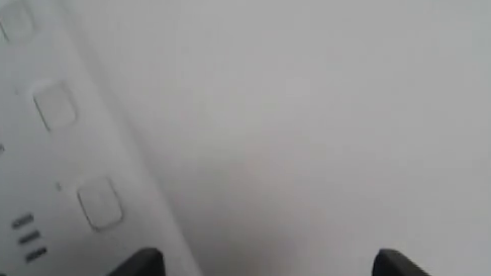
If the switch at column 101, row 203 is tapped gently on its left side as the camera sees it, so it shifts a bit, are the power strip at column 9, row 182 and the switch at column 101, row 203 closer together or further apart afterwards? further apart
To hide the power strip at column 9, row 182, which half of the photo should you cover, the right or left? left
